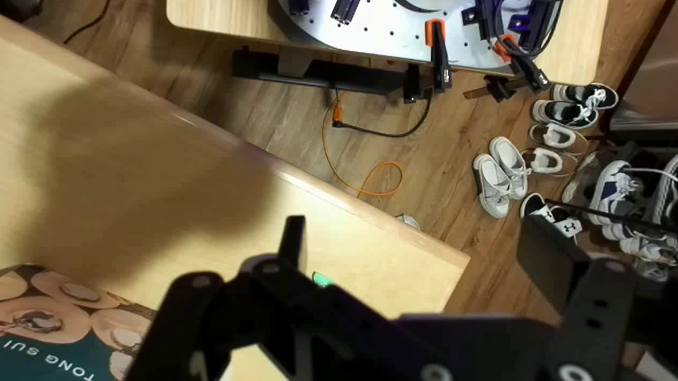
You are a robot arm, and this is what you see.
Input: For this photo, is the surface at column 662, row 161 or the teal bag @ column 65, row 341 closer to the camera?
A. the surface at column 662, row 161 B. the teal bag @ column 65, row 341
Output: B. the teal bag @ column 65, row 341
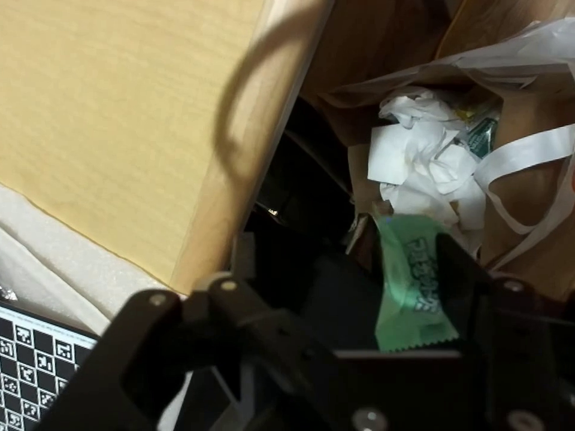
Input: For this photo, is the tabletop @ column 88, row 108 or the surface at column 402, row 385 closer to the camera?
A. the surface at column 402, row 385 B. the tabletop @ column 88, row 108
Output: A. the surface at column 402, row 385
